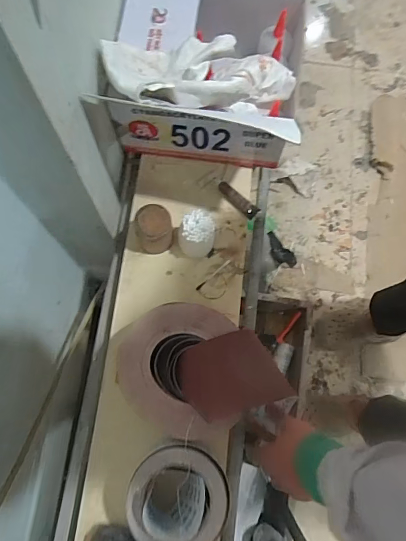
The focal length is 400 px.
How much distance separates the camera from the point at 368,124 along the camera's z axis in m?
1.359

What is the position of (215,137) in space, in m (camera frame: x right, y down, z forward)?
(0.020, -0.211, 0.645)

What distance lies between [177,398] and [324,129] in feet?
3.786

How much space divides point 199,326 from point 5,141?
0.318 m

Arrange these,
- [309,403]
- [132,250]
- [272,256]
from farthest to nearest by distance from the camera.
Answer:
[272,256] > [309,403] > [132,250]

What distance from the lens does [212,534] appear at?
0.459 metres

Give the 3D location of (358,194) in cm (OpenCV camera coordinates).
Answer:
(49.3, -23.9, 127.1)

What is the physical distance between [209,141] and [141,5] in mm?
244

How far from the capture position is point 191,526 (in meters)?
0.469

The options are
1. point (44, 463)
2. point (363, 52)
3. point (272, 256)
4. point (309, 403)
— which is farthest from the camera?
point (363, 52)

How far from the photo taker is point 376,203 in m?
1.267

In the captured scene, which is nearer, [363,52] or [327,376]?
[327,376]

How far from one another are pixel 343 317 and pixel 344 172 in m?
0.484

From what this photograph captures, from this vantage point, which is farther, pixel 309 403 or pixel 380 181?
pixel 380 181

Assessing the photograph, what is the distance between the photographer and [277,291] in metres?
1.174

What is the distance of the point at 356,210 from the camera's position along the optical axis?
49.77 inches

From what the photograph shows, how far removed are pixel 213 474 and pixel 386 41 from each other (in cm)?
158.7

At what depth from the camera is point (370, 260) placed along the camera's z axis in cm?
121.4

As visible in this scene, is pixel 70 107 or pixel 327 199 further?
pixel 327 199

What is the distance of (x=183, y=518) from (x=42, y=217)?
0.490m

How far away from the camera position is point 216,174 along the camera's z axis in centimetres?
71.1

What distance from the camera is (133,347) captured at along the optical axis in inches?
20.90

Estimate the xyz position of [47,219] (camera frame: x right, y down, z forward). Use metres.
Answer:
(-0.255, -0.083, 0.665)
